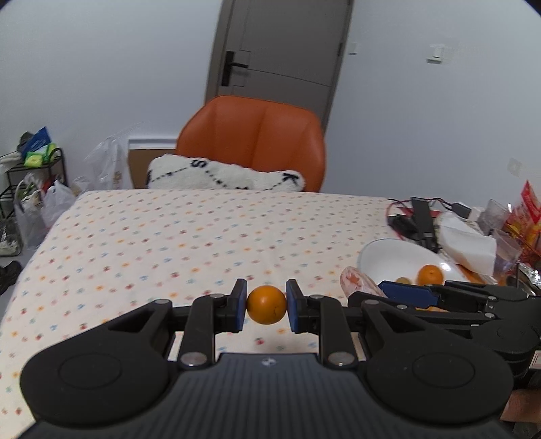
- Order pixel column 78, row 297 and pixel column 103, row 118 by distance to the camera: which is closest?
- Pixel column 78, row 297
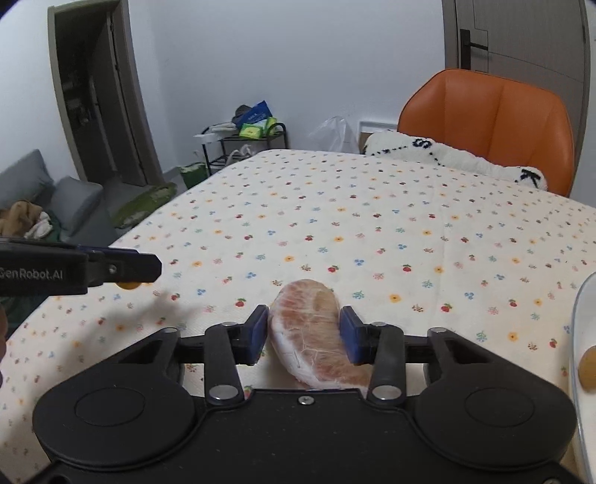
- Order pixel column 238, row 255 and pixel column 342, row 193 by distance to the camera: which is closest?
- Pixel column 238, row 255
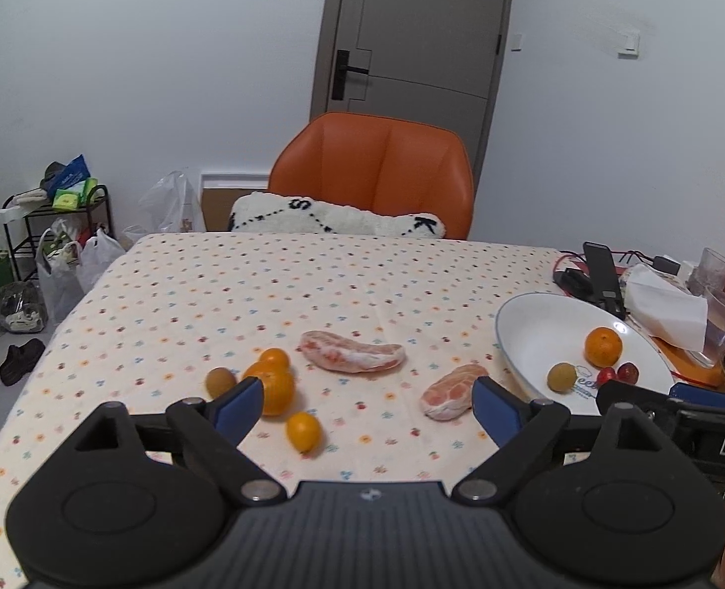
- Order pixel column 180, row 102 and pixel column 413, row 358 by distance to the camera: which is closest?
- Pixel column 413, row 358
